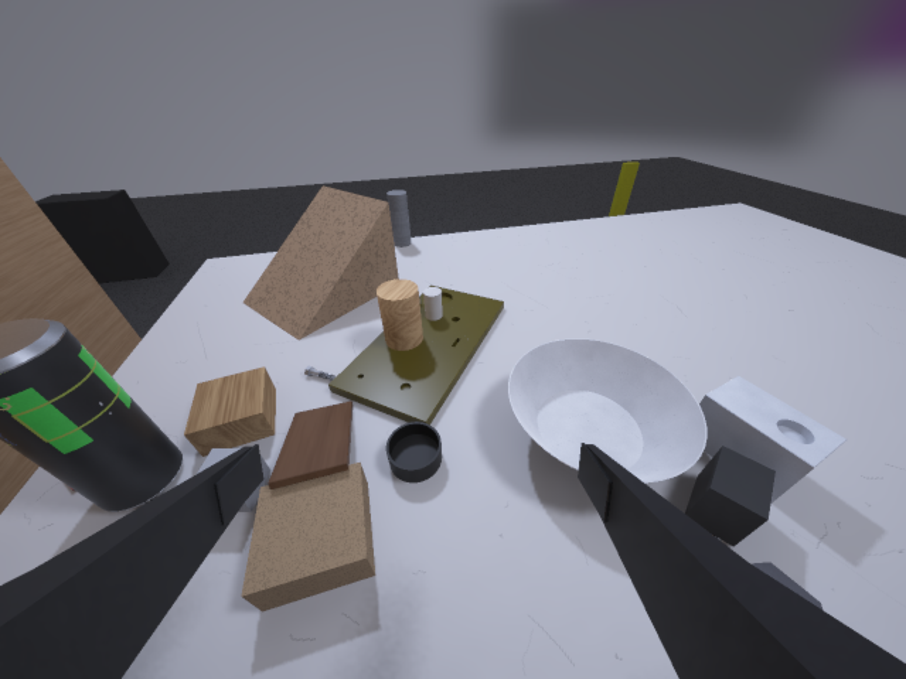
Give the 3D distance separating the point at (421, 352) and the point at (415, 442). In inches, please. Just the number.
4.1

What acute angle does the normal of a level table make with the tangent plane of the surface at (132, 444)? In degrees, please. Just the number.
0

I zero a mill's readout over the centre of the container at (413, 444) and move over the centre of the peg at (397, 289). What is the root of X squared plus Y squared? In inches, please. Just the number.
5.6

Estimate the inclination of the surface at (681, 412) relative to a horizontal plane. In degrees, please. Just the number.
57

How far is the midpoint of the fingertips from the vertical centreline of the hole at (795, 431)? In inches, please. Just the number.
9.8

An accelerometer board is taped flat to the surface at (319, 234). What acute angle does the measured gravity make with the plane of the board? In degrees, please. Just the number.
55

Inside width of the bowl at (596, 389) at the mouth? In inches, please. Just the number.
5.3

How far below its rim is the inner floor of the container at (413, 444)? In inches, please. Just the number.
0.5

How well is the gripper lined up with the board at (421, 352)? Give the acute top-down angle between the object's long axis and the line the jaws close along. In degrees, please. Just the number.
64

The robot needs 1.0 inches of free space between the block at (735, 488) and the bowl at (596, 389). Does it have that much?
no

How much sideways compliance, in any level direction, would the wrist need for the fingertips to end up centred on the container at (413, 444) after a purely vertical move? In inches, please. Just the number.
3.4

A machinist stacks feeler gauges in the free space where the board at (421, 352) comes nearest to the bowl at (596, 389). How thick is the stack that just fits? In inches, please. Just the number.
2.6

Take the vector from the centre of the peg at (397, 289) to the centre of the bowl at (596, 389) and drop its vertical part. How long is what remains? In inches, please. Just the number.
8.0

